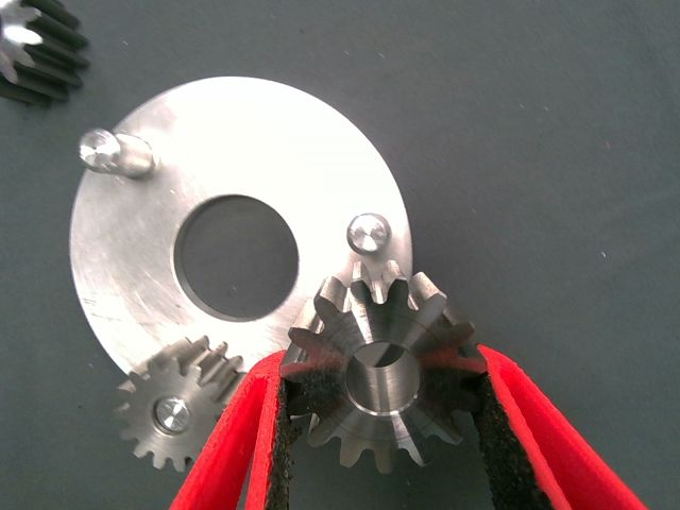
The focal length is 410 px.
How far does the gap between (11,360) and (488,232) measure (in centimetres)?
21.5

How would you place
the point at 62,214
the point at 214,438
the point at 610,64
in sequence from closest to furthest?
the point at 214,438, the point at 610,64, the point at 62,214

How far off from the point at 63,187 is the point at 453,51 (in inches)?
6.62

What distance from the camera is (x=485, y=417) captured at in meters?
0.081

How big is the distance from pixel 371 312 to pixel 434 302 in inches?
0.49

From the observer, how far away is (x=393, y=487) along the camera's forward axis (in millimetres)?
177

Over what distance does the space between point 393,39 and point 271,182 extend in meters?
0.072

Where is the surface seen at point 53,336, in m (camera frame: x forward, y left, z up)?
(0.179, 0.128, -0.033)

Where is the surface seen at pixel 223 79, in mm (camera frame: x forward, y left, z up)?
(155, 45, 70)

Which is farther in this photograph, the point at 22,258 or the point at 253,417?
the point at 22,258

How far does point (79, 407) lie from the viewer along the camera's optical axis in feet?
0.598

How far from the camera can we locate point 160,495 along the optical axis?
183 millimetres

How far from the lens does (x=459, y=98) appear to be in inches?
6.17

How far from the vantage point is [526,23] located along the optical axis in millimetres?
153

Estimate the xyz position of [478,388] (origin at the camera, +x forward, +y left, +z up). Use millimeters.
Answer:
(83, -28, -26)

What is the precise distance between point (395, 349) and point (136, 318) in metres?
0.124

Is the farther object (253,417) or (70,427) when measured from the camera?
(70,427)

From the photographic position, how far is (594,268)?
6.31 inches

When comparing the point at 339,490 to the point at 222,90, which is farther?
the point at 339,490

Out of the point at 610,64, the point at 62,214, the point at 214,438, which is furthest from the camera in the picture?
the point at 62,214

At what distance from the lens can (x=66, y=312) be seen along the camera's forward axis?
0.581 ft

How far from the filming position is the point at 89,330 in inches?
6.97

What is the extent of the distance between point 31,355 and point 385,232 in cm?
16.8
